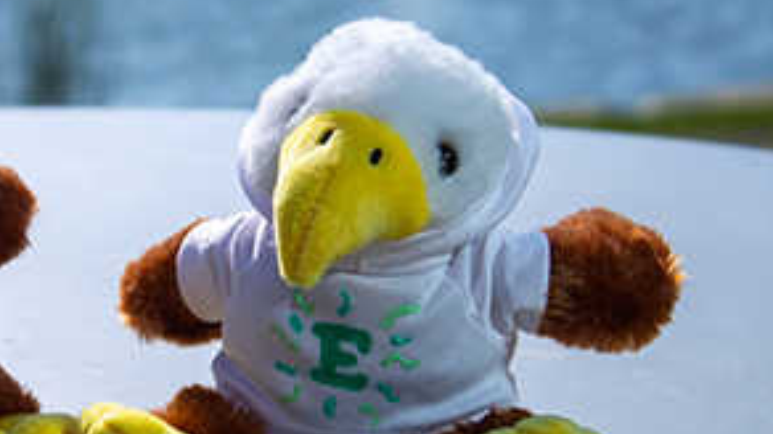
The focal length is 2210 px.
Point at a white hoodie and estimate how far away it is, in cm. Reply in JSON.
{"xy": [374, 321], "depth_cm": 75.5}
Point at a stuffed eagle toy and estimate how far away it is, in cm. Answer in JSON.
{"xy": [379, 305], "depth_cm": 75.3}
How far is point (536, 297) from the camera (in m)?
0.762
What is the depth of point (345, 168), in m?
0.717
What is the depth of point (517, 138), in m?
0.755
